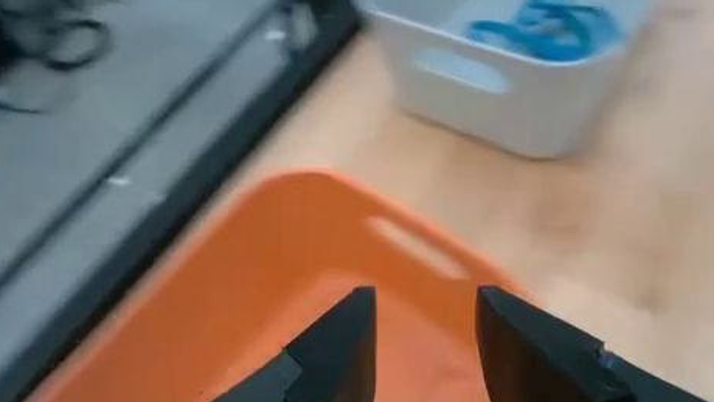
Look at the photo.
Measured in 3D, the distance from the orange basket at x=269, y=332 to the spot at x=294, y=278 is 3.2 cm.
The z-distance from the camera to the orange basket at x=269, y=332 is 26.6 cm.
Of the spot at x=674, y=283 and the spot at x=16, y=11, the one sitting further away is the spot at x=16, y=11.
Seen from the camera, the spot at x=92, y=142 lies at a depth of 172.7 cm.
